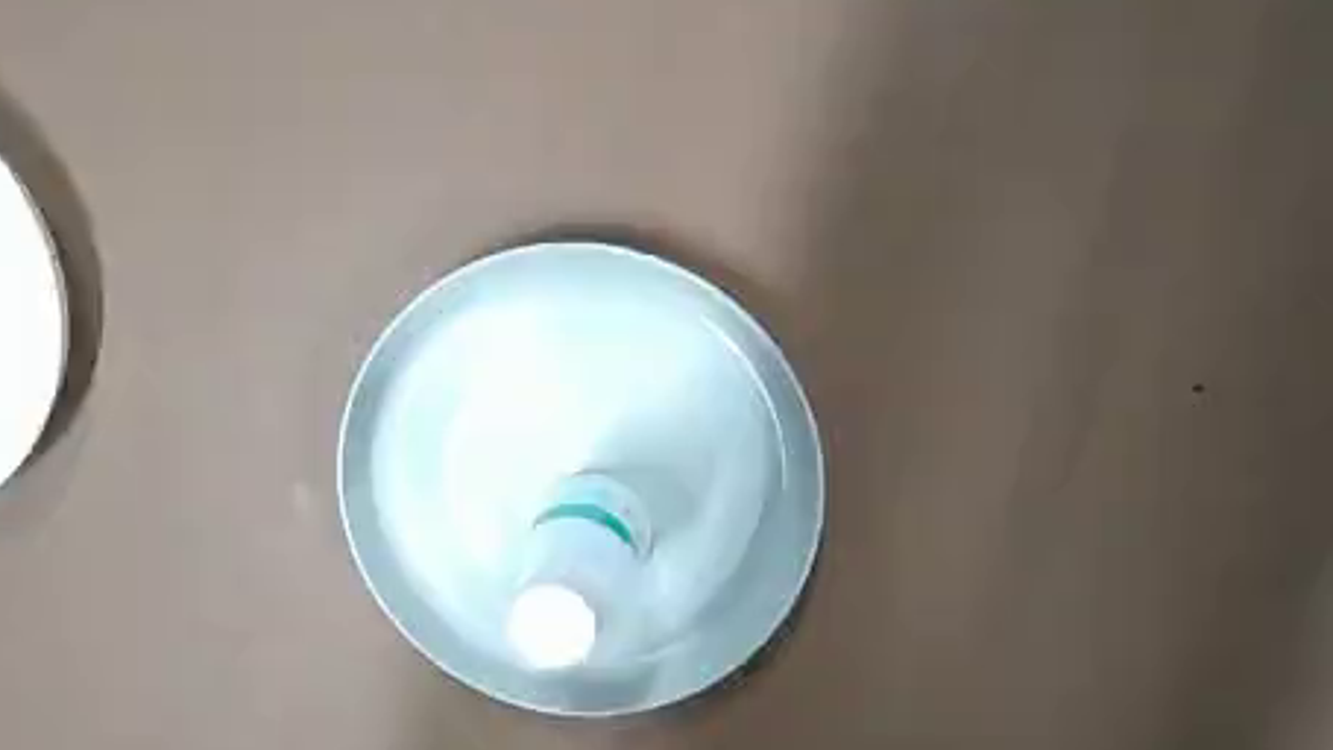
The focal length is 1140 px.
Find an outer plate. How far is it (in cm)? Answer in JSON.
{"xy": [549, 361], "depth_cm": 43.0}
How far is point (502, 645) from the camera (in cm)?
46.1
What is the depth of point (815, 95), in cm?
40.1
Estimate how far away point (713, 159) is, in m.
0.41
